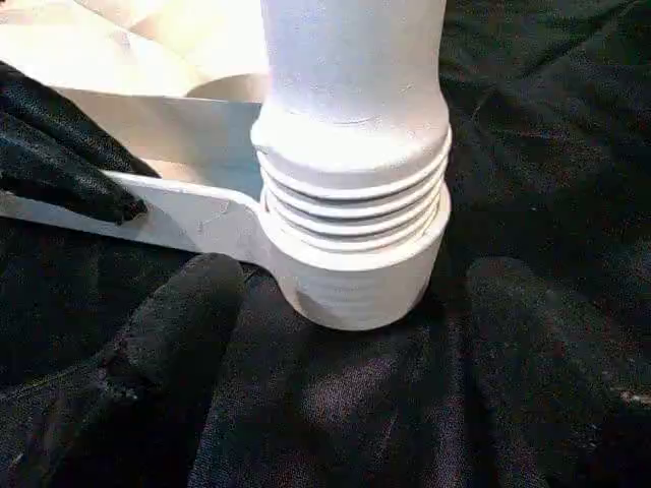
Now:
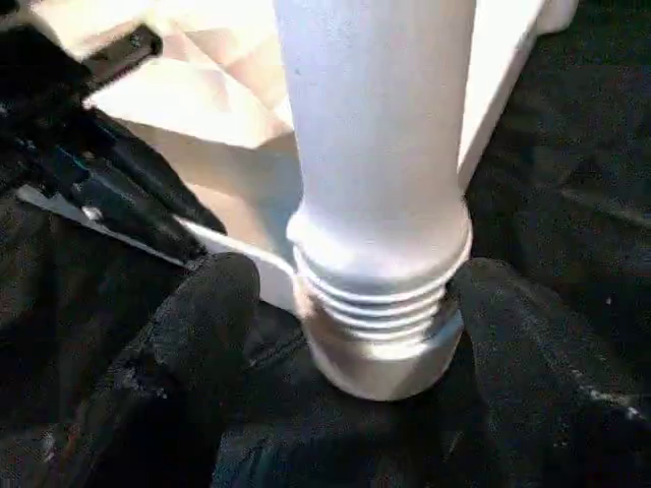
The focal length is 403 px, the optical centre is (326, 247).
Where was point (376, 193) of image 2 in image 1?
[377, 53]
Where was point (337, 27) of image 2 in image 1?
out of view
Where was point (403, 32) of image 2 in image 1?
out of view
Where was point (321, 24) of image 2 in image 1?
out of view
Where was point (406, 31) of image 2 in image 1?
out of view
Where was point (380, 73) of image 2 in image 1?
out of view
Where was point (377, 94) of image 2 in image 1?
out of view
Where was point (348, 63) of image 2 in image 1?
out of view
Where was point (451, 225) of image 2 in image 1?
[439, 104]
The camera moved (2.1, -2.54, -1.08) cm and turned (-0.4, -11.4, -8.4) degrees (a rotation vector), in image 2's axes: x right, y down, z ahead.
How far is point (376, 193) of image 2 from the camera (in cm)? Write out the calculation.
Match in image 1: (377, 53)
Lens distortion: small
Corrected for the turn = (377, 53) rotated by (0.4, 11.4, 8.4) degrees = (492, 55)
Parallax in y = 55 − 193 = -138 px
Pixels from centre = 55 − 247 = -192 px
Depth = (focal length × move down − pixels from centre × move ahead) / parallax = (403 × (-2.54) − (-192) × (-1.08)) / (-138) = (-1023.62 − 207.36) / (-138) = -1230.98 / (-138) = 8.9 cm
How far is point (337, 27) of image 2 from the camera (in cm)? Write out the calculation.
Match in image 1: out of view, so can't triangulate
Estimated depth ≈ 6.8 cm
